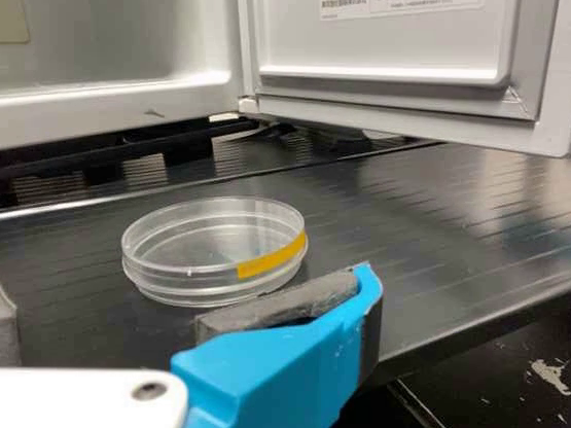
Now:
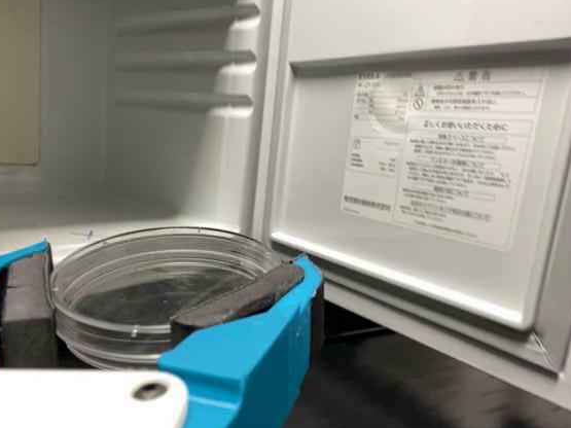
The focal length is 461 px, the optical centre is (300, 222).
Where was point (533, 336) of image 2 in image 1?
[509, 90]
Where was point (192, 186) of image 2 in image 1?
[179, 38]
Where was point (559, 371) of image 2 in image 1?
[535, 118]
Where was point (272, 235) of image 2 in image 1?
[261, 69]
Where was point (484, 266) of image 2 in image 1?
[459, 31]
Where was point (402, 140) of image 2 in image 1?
out of view
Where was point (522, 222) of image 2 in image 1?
out of view
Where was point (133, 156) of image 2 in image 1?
[119, 22]
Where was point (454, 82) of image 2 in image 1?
out of view
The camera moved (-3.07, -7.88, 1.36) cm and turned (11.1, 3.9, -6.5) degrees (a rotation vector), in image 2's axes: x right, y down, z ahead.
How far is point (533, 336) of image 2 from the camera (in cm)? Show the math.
In image 1: (509, 90)
Lens distortion: small
With the camera's turn undone = (509, 90) rotated by (-11.1, -3.9, 6.5) degrees = (474, 206)
Parallax in y = 206 - 336 = -130 px
Pixels from centre = 206 - 222 = -16 px
Depth = (focal length * move down - pixels from centre * move ahead) / parallax = (461 * (-7.88) - (-16) * 1.36) / (-130) = (-3632.68 - (-21.76)) / (-130) = -3610.92 / (-130) = 27.8 cm
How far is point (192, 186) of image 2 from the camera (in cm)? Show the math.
In image 1: (179, 38)
Lens distortion: small
With the camera's turn undone = (179, 38) rotated by (-11.1, -3.9, 6.5) degrees = (169, 119)
Parallax in y = 119 - 186 = -67 px
Pixels from centre = 119 - 222 = -103 px
Depth = (focal length * move down - pixels from centre * move ahead) / parallax = (461 * (-7.88) - (-103) * 1.36) / (-67) = (-3632.68 - (-140.08)) / (-67) = -3492.6 / (-67) = 52.1 cm
